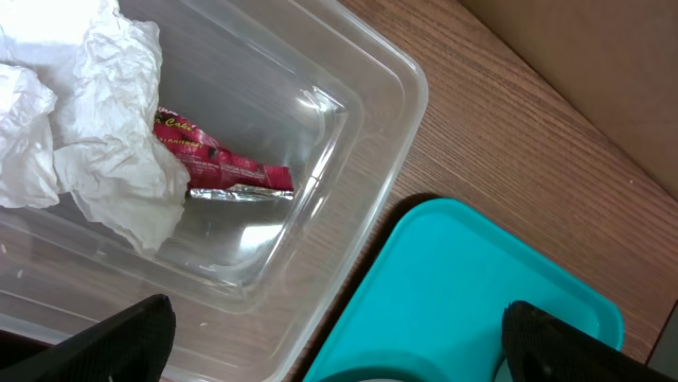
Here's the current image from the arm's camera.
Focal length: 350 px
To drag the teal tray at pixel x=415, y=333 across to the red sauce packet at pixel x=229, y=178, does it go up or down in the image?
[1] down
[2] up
2
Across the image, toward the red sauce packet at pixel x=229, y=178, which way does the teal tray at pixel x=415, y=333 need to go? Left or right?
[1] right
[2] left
2
